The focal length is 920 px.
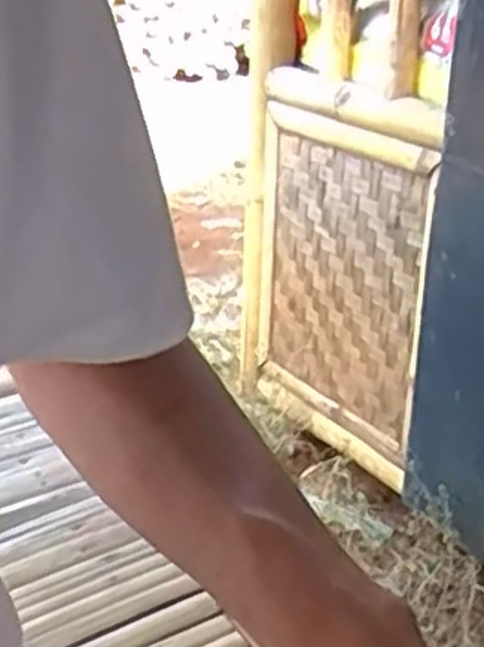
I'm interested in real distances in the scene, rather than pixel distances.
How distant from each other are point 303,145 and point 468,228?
422 mm

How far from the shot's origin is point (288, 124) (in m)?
1.662

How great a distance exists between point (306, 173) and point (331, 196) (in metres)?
0.075

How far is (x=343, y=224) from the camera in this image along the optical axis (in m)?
1.585

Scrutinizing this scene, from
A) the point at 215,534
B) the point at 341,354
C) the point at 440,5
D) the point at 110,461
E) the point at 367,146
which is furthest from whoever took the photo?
the point at 341,354

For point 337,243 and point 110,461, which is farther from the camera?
point 337,243

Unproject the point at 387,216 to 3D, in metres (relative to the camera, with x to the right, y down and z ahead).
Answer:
(0.237, -0.172, 1.489)

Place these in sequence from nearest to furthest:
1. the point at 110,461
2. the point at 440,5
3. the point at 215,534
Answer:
1. the point at 215,534
2. the point at 110,461
3. the point at 440,5

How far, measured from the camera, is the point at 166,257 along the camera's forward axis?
1.004ft

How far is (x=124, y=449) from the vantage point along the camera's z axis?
36.7cm

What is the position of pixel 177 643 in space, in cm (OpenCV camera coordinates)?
(-4.0, 20.1, 57.1)

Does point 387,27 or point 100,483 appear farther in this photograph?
point 387,27

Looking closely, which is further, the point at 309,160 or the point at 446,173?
the point at 309,160

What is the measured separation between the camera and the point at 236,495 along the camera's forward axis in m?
0.330

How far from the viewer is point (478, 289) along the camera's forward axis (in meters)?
1.312

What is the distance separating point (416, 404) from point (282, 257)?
0.440 meters

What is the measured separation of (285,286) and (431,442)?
0.476m

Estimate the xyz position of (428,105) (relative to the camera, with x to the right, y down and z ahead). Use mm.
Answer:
(282, -330, 1395)

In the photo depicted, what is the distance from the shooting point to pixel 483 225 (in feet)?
4.252

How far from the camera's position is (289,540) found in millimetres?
317

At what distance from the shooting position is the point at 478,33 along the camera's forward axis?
1.271 meters

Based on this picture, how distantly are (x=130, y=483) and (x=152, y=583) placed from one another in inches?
10.70

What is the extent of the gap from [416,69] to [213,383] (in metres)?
1.134
